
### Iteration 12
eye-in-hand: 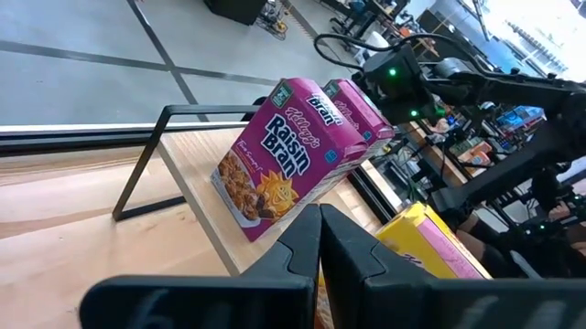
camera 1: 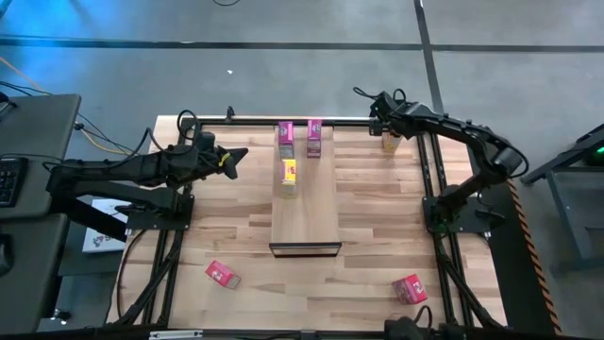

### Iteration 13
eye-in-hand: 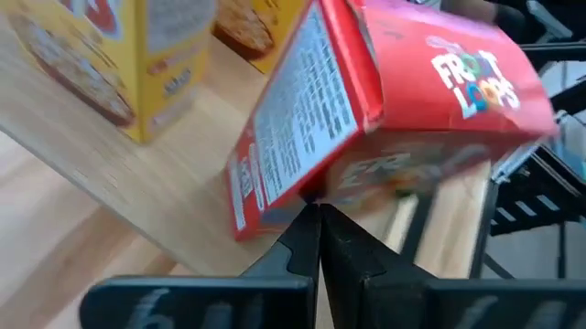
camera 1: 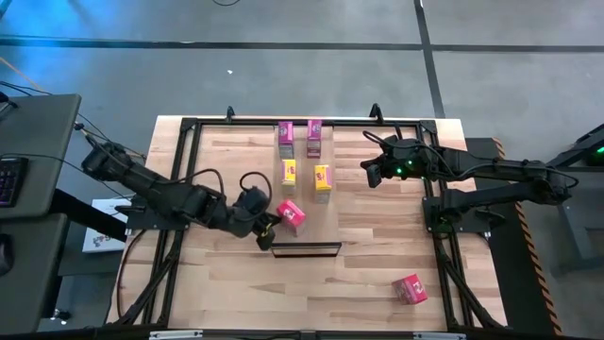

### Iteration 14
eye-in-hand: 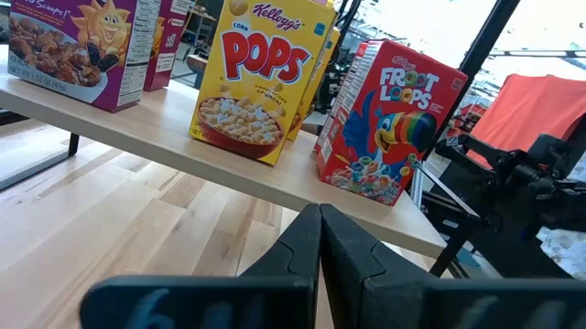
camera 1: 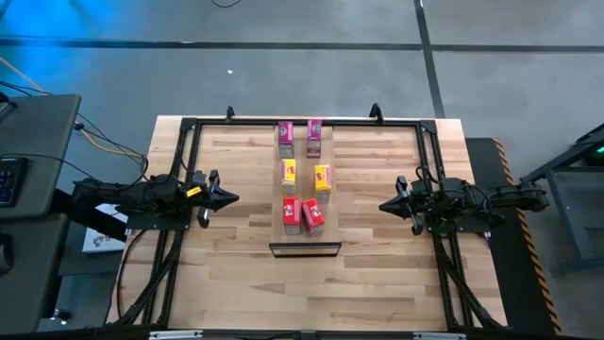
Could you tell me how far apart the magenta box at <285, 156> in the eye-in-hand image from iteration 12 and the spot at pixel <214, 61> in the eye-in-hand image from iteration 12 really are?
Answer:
9 feet
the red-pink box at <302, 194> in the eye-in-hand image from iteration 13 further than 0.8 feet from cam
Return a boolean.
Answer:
False
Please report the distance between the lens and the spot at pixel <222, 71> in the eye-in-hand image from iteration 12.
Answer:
9 feet
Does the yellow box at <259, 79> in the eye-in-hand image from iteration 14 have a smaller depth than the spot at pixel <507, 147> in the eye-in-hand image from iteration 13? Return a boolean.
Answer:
False
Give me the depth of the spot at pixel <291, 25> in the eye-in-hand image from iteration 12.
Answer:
16 feet
